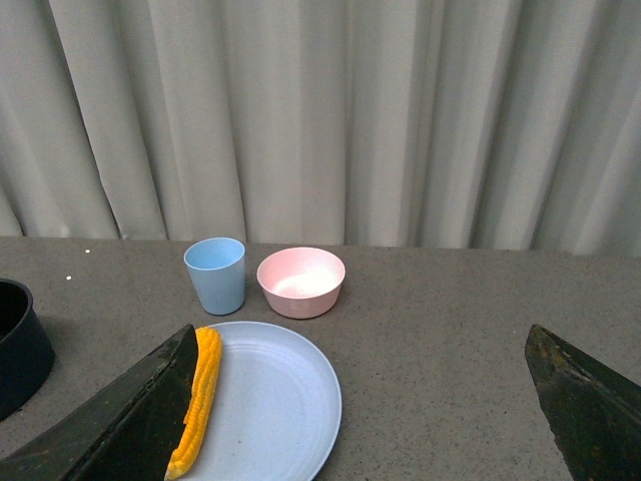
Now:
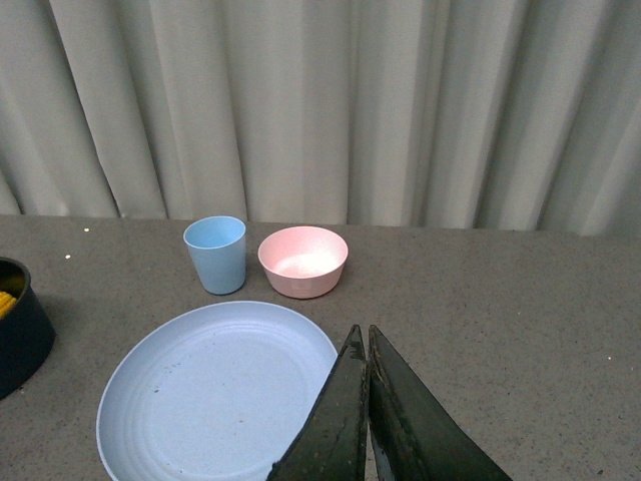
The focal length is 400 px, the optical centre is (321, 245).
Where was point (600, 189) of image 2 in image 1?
[591, 209]
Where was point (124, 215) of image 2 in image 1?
[125, 237]
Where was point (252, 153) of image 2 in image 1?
[251, 176]
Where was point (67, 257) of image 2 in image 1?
[68, 278]
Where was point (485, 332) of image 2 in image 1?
[481, 351]
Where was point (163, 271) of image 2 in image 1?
[163, 291]
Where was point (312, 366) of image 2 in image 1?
[311, 386]
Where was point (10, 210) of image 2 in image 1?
[12, 232]
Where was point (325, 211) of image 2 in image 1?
[322, 231]
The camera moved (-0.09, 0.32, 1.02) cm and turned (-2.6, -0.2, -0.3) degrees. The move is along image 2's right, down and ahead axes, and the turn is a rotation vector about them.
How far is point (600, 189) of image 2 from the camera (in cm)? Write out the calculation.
Same point in image 1: (591, 209)
Lens distortion: small
With the camera's turn undone = (591, 209) rotated by (2.6, 0.2, 0.3) degrees = (595, 192)
Parallax in x = 595 - 600 = -5 px, too small to triangulate
Estimated depth ≈ 60.0 cm
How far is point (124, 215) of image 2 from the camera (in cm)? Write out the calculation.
Same point in image 1: (125, 237)
Lens distortion: small
With the camera's turn undone = (125, 237) rotated by (2.6, 0.2, 0.3) degrees = (126, 218)
Parallax in y = 218 - 215 = 3 px, too small to triangulate
Estimated depth ≈ 70.1 cm
